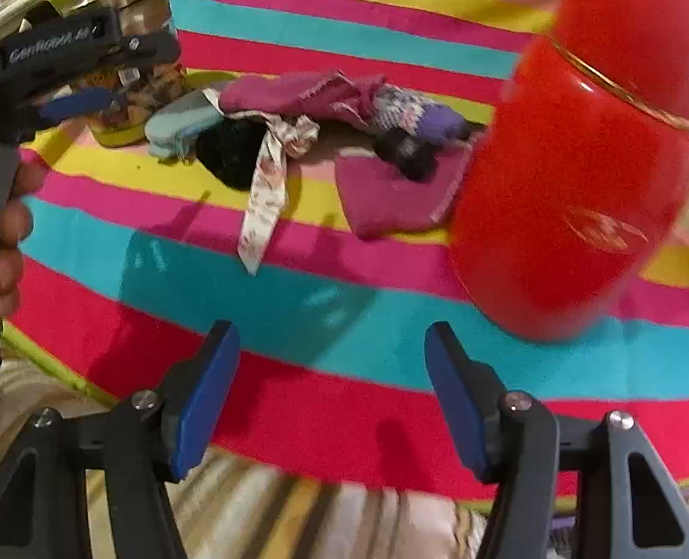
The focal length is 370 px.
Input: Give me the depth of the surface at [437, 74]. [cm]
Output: 40.2
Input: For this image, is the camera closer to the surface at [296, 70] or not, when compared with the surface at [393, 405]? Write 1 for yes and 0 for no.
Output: 0
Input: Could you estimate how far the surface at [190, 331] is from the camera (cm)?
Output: 23.8
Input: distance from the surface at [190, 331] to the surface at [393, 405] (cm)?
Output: 14.0
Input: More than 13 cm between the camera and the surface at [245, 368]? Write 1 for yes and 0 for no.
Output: 1
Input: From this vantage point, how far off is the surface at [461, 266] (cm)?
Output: 23.9
